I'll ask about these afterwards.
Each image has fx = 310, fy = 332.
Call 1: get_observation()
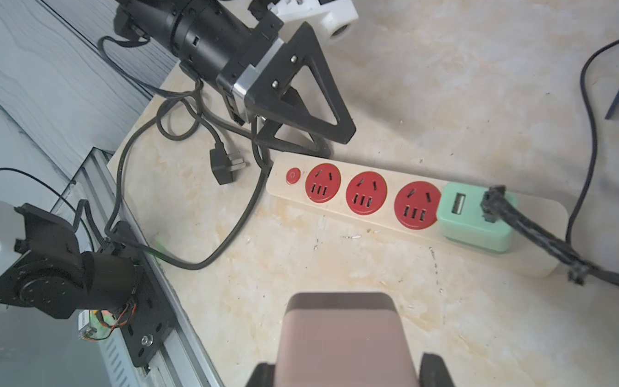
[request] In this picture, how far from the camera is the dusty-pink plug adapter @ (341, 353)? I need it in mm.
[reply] 88
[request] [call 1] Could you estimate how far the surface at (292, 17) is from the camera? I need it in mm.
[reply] 250
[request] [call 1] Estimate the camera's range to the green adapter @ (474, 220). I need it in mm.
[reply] 175
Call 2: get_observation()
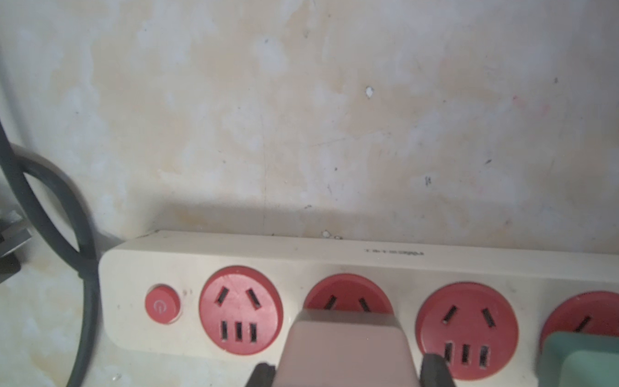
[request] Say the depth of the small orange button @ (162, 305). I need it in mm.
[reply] 131
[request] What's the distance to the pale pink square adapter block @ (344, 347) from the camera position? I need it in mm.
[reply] 92
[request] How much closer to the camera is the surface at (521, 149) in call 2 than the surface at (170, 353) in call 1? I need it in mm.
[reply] 222
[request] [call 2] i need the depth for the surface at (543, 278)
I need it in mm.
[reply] 107
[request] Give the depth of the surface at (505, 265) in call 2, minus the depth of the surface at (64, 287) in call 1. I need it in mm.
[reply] -201
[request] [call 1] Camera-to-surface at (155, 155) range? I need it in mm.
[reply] 485
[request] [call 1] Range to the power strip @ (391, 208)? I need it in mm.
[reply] 245
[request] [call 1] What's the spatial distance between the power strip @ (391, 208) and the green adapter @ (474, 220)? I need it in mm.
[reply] 76
